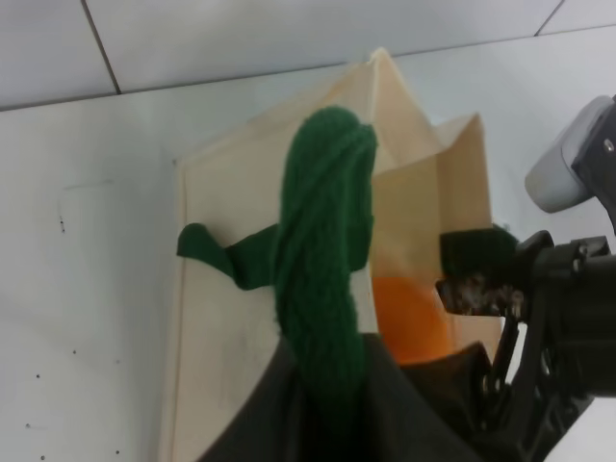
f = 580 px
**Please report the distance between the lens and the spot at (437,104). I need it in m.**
approx. 0.522 metres

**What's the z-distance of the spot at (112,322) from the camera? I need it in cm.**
approx. 44.0 centimetres

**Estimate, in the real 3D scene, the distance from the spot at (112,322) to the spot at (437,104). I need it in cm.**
approx. 32.9 centimetres

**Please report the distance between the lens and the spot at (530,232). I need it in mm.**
approx. 508 millimetres

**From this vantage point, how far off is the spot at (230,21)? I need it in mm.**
approx. 410 millimetres

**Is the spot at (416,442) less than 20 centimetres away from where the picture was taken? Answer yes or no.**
yes

